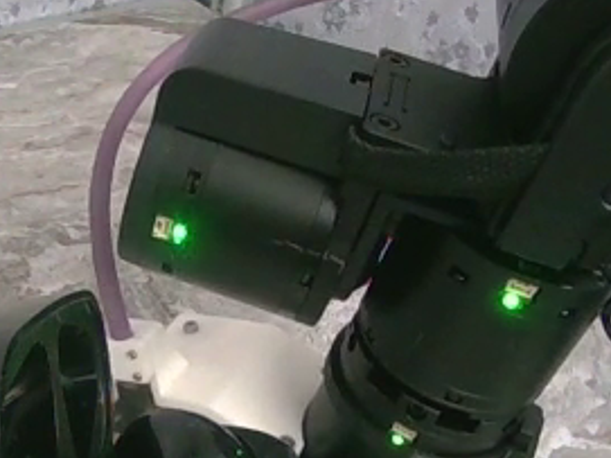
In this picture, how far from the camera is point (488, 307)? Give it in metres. 0.226 m
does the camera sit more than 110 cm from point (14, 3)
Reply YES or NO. NO
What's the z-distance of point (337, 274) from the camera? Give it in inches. 9.1 in
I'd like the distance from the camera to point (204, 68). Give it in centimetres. 21.8 cm
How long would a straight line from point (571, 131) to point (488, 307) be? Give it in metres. 0.055 m
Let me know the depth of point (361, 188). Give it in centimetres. 22.1 cm
